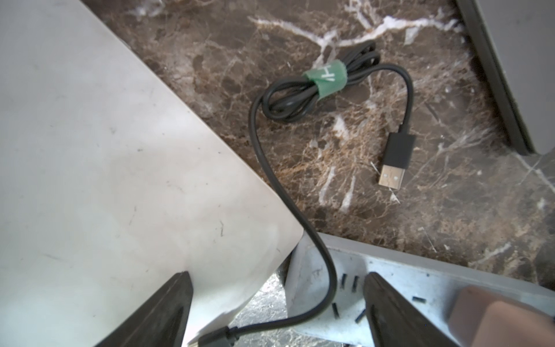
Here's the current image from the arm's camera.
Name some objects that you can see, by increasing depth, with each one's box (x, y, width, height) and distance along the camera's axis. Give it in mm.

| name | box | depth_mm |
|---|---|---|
| black USB cable | [190, 41, 225, 306] | 97 |
| white power strip | [285, 234, 270, 113] | 99 |

